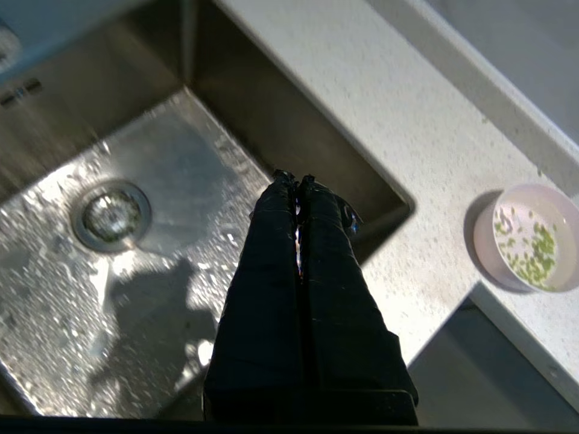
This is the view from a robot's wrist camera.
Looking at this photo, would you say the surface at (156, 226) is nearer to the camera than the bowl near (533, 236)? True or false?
false
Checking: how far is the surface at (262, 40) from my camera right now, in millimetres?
487mm
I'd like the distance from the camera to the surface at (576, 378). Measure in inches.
17.6in
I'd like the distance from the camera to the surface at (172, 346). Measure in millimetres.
552mm
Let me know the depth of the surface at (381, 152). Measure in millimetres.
474mm
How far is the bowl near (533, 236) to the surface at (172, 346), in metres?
0.485m
